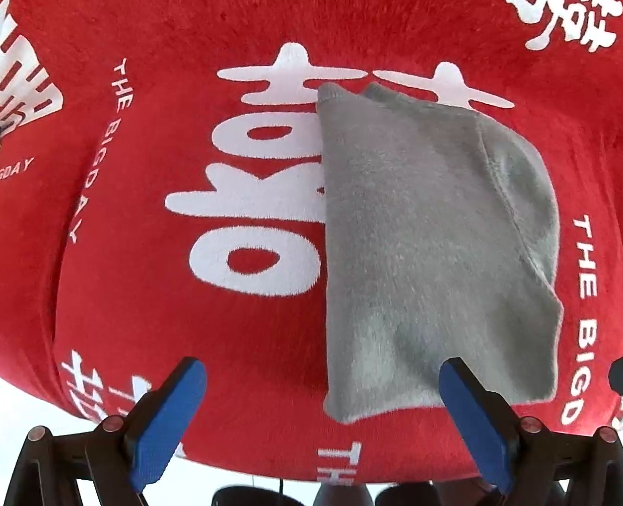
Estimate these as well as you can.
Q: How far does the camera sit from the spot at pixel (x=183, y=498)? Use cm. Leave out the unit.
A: 74.2
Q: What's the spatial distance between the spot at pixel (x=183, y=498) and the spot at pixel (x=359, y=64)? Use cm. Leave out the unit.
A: 128.7
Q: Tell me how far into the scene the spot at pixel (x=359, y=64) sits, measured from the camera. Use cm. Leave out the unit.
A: 33.4
